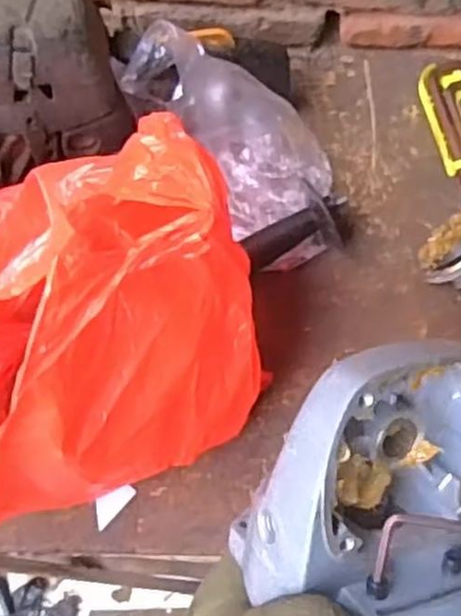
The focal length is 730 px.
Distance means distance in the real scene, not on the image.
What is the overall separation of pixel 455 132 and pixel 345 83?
118 mm

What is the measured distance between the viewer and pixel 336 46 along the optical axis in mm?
918

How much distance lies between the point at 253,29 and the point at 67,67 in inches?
16.32

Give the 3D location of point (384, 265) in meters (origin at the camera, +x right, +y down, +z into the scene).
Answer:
(0.135, -0.037, 0.635)

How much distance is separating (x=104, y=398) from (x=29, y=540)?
0.22m

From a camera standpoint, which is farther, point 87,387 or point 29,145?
point 29,145

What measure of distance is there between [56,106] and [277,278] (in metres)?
0.23

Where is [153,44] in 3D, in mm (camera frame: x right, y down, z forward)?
(-60, -204, 575)

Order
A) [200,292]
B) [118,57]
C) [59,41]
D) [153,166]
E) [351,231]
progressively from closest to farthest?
[153,166]
[200,292]
[59,41]
[118,57]
[351,231]

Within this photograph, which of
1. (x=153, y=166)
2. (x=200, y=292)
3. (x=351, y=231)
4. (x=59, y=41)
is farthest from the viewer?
(x=351, y=231)

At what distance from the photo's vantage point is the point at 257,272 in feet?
2.06

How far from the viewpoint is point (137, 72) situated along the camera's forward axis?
583mm

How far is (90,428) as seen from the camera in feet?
1.39

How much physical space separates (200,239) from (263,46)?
0.32 meters

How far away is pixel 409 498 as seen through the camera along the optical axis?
0.26 m

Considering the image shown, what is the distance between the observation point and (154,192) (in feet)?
1.30

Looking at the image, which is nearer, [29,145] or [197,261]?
[197,261]

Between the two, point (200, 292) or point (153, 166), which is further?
point (200, 292)

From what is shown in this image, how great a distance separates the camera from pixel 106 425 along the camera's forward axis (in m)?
0.43

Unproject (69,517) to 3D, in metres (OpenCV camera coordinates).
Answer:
(-0.128, 0.166, 0.577)

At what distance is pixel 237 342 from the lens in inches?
19.40

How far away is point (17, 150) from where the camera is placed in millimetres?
564

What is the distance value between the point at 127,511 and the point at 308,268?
9.99 inches
